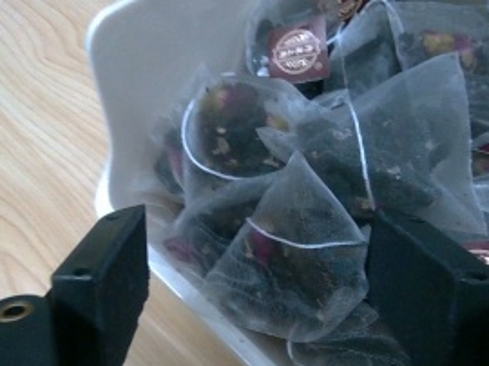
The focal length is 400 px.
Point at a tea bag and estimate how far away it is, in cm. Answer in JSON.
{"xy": [287, 285], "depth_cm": 10.5}
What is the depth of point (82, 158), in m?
0.227
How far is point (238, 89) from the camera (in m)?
0.122
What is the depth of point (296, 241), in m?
0.103
